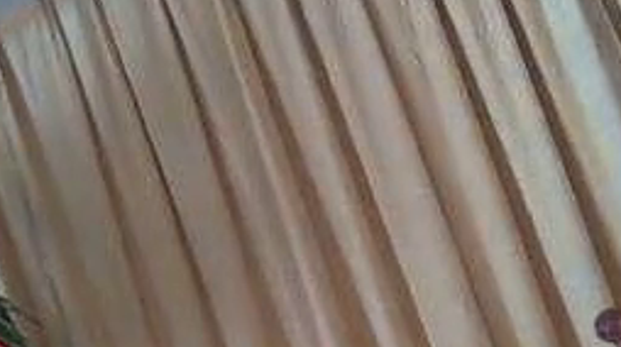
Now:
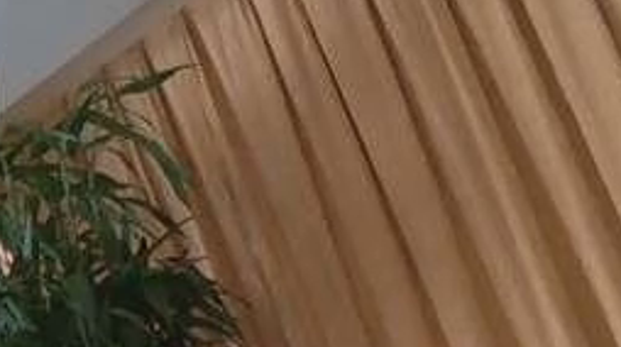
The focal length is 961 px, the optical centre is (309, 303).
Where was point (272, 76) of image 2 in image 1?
[77, 101]
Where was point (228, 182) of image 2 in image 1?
[26, 200]
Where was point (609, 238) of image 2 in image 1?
[387, 279]
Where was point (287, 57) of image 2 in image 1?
[93, 83]
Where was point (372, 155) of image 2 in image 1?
[172, 185]
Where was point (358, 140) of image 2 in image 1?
[158, 170]
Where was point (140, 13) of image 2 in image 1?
out of view
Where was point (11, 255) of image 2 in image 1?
out of view
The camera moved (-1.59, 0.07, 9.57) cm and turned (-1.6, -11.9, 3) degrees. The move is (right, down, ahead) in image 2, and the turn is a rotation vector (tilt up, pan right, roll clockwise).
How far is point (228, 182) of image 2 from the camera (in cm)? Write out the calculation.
Match in image 1: (26, 200)
Lens distortion: small
Without the rotation = (26, 200) rotated by (1.6, 11.9, -3) degrees = (227, 187)
Shift in y = 187 - 182 = 5 px, too small to triangulate
Estimated depth ≈ 276.1 cm
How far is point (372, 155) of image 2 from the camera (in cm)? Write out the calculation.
Match in image 1: (172, 185)
Lens distortion: small
Without the rotation = (172, 185) rotated by (1.6, 11.9, -3) degrees = (366, 161)
Shift in x = 366 - 372 = -6 px, too small to triangulate
Estimated depth ≈ 253.3 cm
